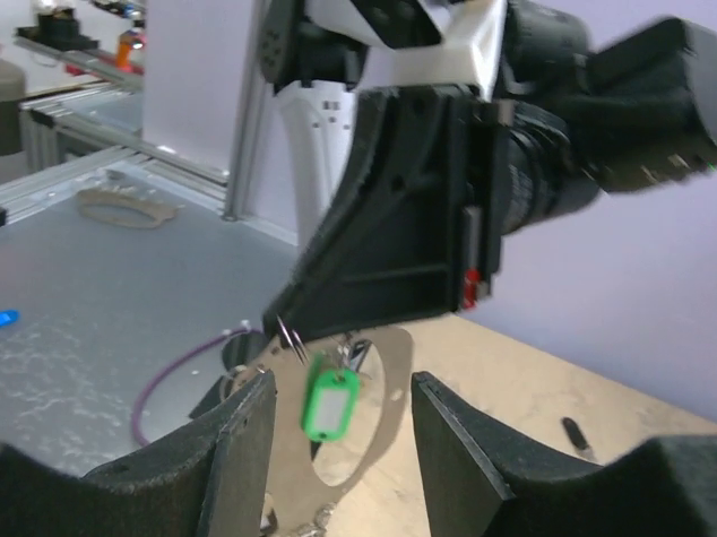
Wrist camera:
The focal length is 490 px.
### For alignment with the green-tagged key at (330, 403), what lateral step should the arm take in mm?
left 8

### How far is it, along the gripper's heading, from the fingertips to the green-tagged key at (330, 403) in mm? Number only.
36

